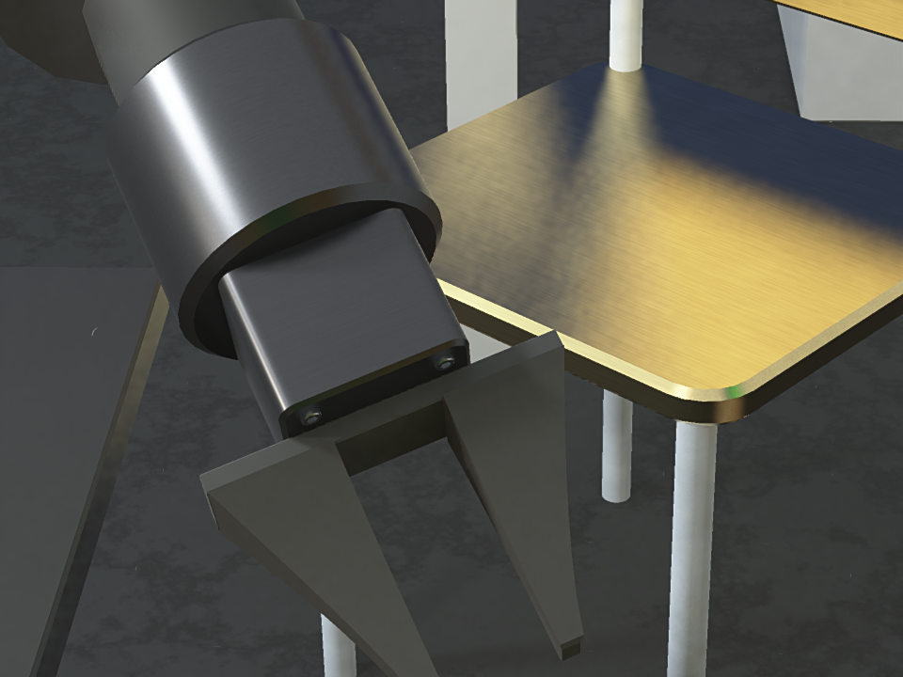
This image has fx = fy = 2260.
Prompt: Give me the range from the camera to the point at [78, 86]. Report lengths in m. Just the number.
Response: 3.13

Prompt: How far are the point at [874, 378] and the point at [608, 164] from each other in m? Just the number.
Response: 0.69

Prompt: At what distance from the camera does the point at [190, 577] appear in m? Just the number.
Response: 2.14

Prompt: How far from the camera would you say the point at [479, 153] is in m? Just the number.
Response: 1.86

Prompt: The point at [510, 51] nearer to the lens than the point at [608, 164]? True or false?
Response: False

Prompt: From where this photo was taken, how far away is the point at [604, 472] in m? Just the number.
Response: 2.22

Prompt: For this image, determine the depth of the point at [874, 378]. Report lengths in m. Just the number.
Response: 2.42

